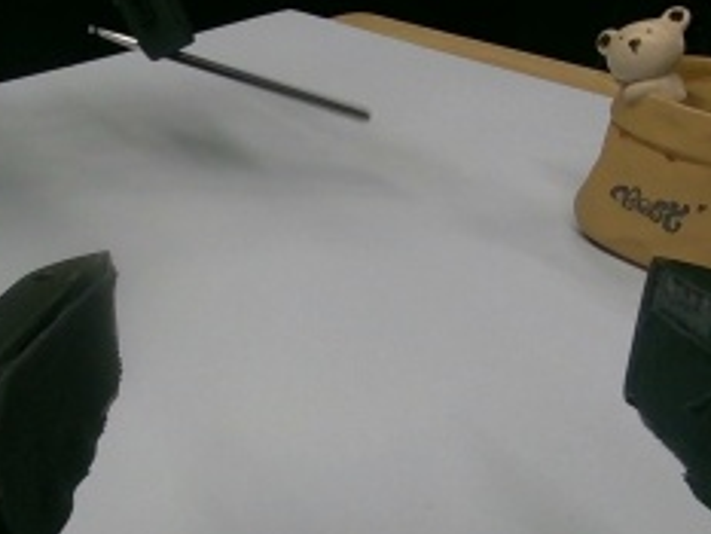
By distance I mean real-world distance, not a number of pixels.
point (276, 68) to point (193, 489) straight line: 41.4 centimeters.
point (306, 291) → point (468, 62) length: 32.0 centimeters.
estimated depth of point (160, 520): 20.5 centimeters.
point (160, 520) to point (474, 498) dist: 9.9 centimeters.
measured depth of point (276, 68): 55.1 centimeters.
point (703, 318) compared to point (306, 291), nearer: Point (703, 318).
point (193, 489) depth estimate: 21.4 centimeters.
